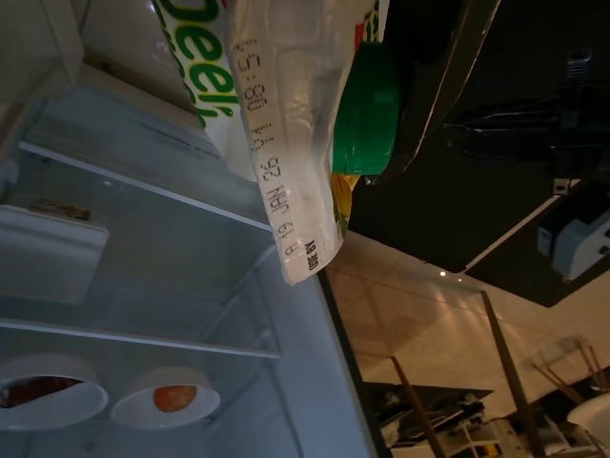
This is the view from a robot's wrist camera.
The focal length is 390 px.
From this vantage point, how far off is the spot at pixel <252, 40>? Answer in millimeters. 72 mm
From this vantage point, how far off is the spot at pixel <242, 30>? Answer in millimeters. 72 mm
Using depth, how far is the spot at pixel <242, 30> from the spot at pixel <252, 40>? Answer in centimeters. 0.3 cm
